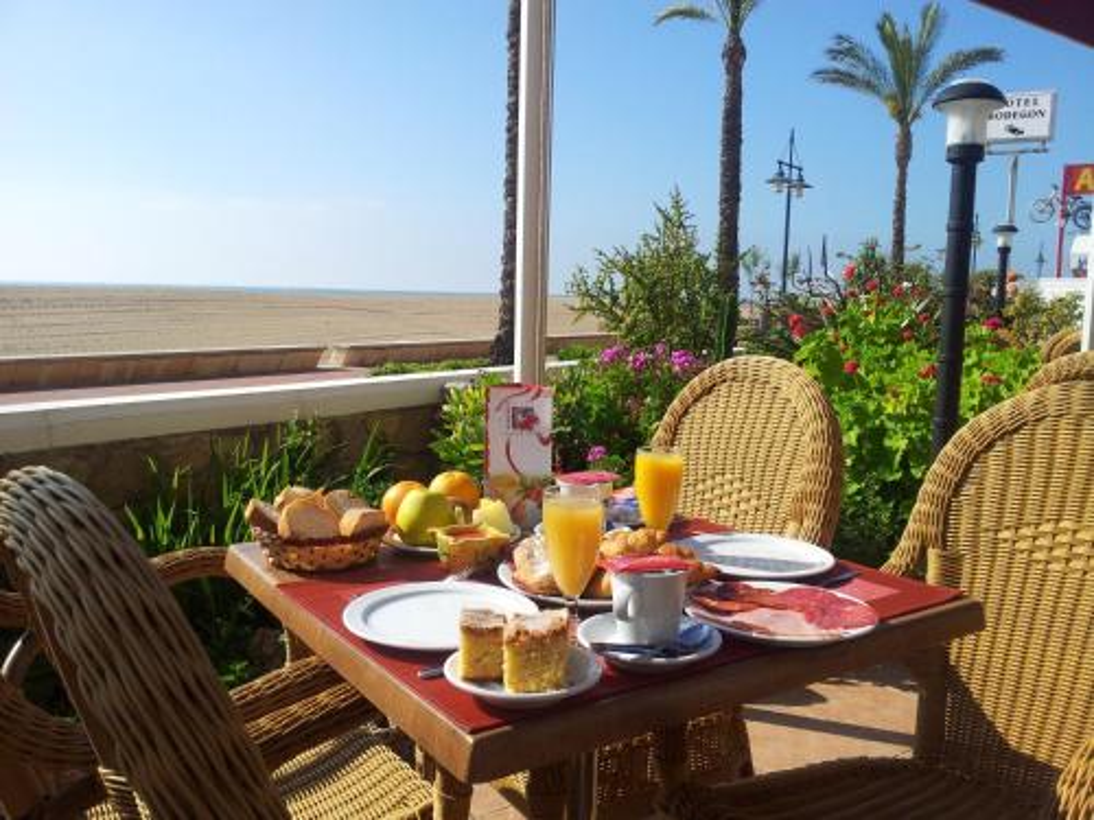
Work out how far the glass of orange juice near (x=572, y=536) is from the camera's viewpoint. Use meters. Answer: approximately 1.57 m
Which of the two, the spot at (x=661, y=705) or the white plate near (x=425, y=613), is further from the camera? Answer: the white plate near (x=425, y=613)
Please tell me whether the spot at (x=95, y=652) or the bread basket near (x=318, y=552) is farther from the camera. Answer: the bread basket near (x=318, y=552)
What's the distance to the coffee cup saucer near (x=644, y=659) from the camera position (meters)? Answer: approximately 1.41 m
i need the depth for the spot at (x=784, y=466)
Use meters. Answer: approximately 2.26 m
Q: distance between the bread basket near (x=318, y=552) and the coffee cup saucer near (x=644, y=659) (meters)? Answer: approximately 0.52 m
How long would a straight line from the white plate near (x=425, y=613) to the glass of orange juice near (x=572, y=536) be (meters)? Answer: approximately 0.20 m
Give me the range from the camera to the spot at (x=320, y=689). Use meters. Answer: approximately 1.68 m
